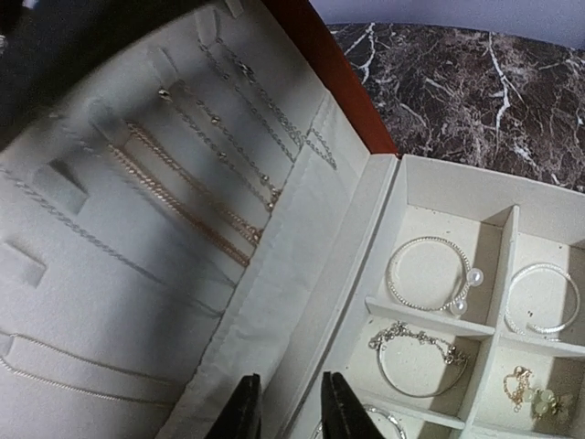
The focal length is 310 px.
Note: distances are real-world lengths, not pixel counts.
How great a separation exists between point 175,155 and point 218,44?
0.051m

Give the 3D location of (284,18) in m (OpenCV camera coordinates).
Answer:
(0.000, -0.099, 0.133)

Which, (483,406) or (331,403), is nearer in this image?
(331,403)

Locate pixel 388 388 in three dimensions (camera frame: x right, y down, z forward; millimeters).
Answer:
(66, 106, 172)

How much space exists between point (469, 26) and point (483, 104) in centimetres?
22.7

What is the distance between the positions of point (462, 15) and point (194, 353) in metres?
0.536

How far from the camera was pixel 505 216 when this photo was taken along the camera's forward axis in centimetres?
18.0

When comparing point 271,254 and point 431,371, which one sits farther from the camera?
point 431,371

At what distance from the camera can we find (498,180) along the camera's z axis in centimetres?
15.5

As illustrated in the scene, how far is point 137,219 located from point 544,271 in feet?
0.798

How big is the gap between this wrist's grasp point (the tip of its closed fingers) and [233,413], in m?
0.029

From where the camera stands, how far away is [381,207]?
180 mm

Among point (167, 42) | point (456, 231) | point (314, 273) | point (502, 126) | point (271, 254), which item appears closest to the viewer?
point (167, 42)

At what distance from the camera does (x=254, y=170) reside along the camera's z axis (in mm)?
135

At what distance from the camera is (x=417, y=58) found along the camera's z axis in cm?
32.1

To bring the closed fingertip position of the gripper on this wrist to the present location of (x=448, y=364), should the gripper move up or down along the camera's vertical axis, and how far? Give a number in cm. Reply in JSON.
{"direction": "down", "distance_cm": 3.7}

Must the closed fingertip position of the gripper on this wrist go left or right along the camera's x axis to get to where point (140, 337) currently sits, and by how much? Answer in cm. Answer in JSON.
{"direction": "left", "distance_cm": 5.6}

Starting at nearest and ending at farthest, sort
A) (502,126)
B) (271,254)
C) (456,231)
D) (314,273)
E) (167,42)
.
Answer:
1. (167,42)
2. (271,254)
3. (314,273)
4. (456,231)
5. (502,126)

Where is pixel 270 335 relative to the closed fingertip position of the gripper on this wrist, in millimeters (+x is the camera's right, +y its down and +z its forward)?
(-10, 1, 53)

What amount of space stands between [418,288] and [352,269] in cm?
6.6

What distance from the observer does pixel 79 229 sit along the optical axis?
84 mm

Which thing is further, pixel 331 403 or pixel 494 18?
pixel 494 18

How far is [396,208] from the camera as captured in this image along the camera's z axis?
0.202 meters

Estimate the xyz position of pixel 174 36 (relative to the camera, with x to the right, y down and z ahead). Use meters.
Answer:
(-0.041, -0.068, 0.098)

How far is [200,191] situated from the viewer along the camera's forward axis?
0.116 meters

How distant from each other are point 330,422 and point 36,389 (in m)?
0.095

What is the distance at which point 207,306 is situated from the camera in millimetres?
122
